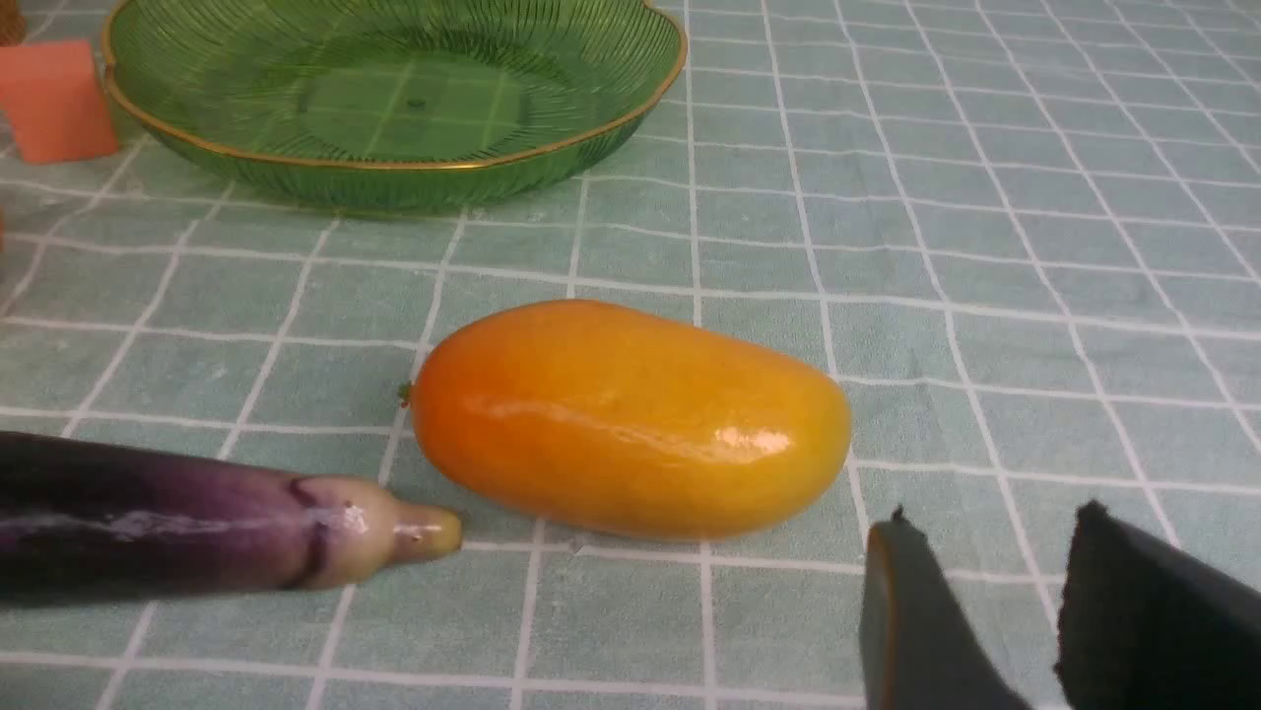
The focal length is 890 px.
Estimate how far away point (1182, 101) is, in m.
0.492
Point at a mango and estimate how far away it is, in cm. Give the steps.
Location: (632, 425)
Edge pixels: (421, 368), (833, 479)
Apparent size = √((833 - 421)² + (479 - 368)²) = 427 px
Real size ≈ 11.1 cm
Depth = focal length × real size / apparent size = 890 × 11.1 / 427 = 23.1 cm
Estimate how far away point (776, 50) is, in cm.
50.4
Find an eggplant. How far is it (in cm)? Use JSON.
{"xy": [133, 524], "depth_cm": 18.6}
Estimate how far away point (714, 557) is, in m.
0.250
